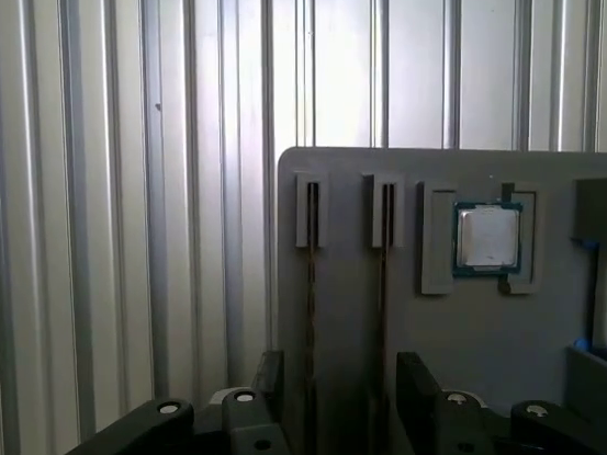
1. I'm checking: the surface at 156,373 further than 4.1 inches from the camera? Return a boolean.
true
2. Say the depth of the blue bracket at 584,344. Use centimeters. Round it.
about 23 centimeters
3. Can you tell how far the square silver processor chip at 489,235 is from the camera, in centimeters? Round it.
about 22 centimeters
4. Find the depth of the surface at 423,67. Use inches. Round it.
about 9 inches
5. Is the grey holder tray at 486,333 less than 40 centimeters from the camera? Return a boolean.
true
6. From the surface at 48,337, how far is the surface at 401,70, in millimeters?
about 235 millimeters
